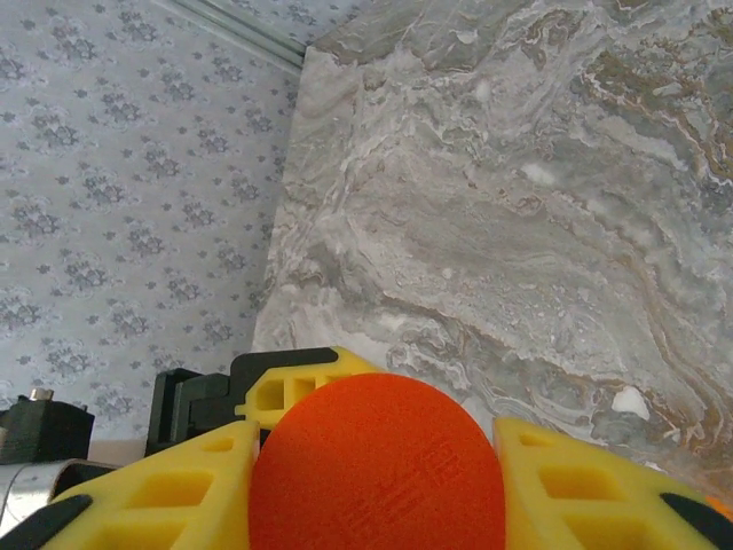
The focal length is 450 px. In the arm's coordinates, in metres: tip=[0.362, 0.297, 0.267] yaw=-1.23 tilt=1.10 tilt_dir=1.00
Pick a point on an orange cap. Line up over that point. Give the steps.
Orange cap: at (378, 463)
Spot straight below the gripper: (718, 430)
Offset right in the image ≈ 0.015 m (as if seen from straight overhead; perspective puts the point's pixel left of the landing spot)
Offset up in the image ≈ -0.002 m
Image right, in the arm's axes = (cos(yaw), sin(yaw)) = (cos(-1.23), sin(-1.23)) = (0.334, -0.942)
Image up, in the arm's axes = (-sin(yaw), cos(yaw)) = (0.942, 0.334)
Move = offset right × image right + offset up × image up = 0.015 × (0.334, -0.942) + (-0.002) × (0.942, 0.334) = (0.003, -0.015) m
New position = tip + move = (0.362, 0.297) + (0.003, -0.015) = (0.365, 0.282) m
Length of the move = √(0.003² + (-0.015)²) = 0.015 m
Lined up already (within 0.02 m)? 0.015 < 0.02, so yes
